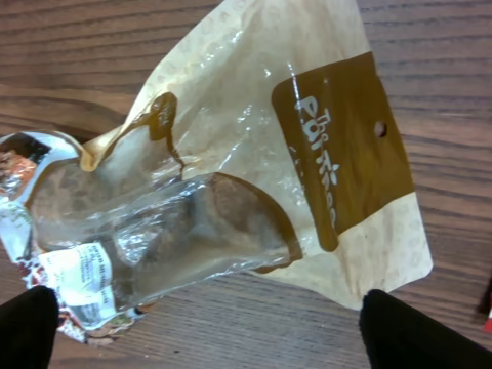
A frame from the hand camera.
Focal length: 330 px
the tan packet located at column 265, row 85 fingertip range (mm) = 82
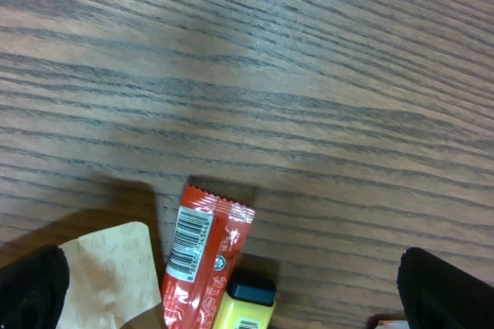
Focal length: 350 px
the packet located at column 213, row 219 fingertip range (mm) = 59
